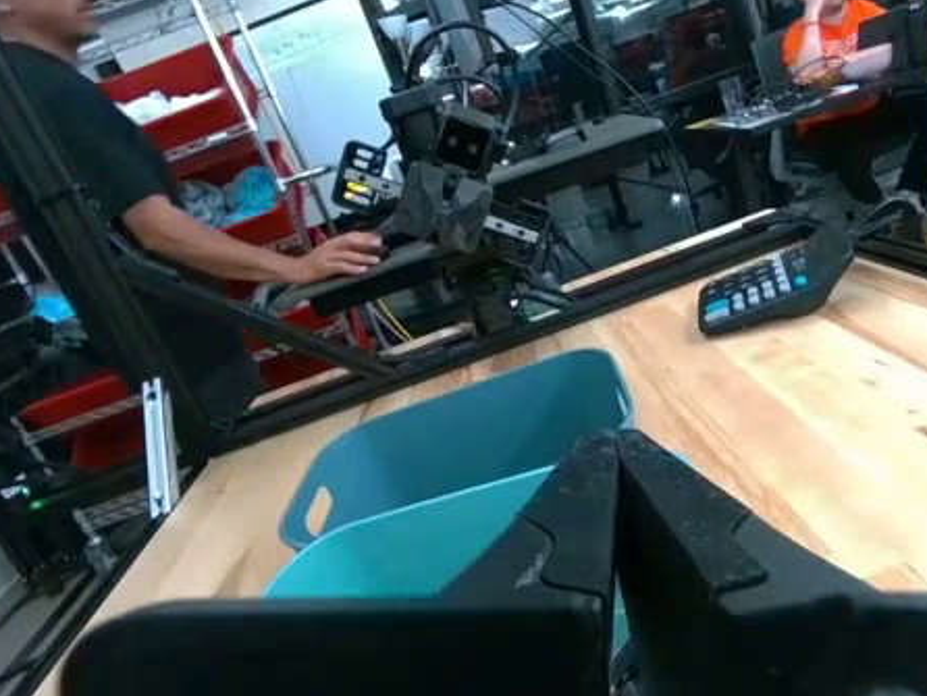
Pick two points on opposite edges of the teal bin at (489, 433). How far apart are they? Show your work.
True size ≈ 21.0 cm
Edge pixels: (292, 500), (624, 386)
Size in the image = √((624 − 292)² + (500 − 386)²) = 351 px
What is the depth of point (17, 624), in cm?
251.8
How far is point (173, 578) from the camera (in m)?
0.524
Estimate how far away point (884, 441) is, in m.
0.393
